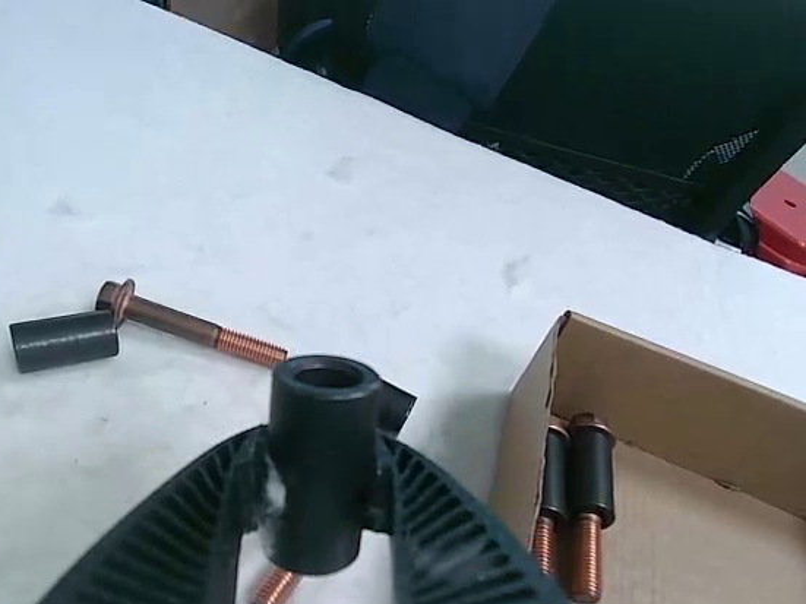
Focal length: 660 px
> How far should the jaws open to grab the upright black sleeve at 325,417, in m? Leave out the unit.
0.020
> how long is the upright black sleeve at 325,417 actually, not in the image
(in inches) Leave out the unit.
1.7
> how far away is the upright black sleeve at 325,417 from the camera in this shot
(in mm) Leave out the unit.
119
